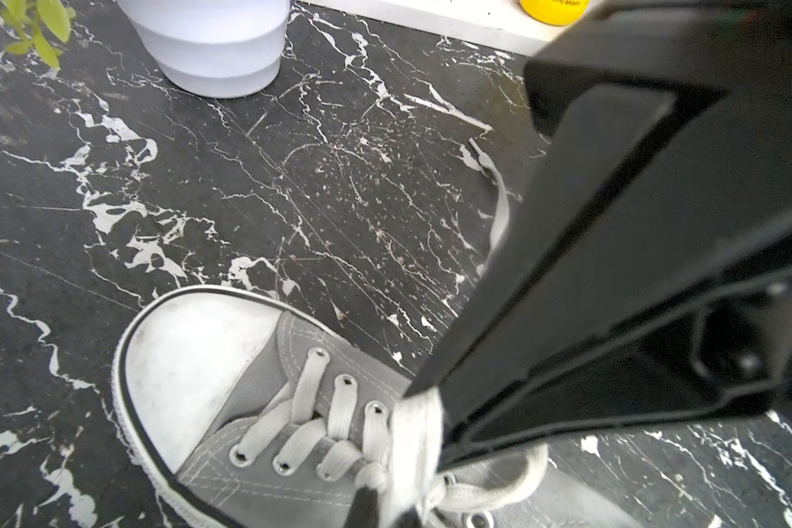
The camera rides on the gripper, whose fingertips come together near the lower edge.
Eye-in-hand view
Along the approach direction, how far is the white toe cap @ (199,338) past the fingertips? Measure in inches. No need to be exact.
2 in or so.
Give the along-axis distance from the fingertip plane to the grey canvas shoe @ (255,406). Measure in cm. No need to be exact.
Roughly 4 cm.
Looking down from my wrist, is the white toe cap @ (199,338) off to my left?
Yes.
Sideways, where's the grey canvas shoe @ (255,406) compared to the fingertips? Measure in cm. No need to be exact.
It comes to 5 cm left.
